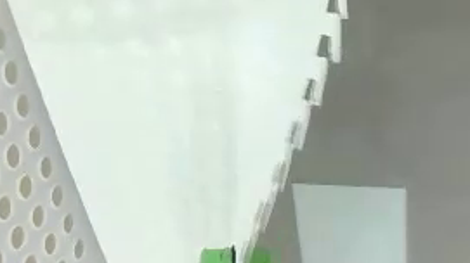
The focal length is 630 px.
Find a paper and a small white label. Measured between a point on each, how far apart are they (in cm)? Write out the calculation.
Paper: pixel (165, 83), depth ≈ 19.0 cm
Small white label: pixel (351, 246), depth ≈ 20.0 cm
Offset in the image plane ≈ 7.8 cm
Depth offset = 20.0 − 19.0 = 1.0 cm
Straight-line distance = √(offset in the image plane² + depth offset²) = √(7.8² + 1.0²) = 7.9 cm
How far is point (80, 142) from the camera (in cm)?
21.1
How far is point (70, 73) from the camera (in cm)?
19.8
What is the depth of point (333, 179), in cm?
18.9
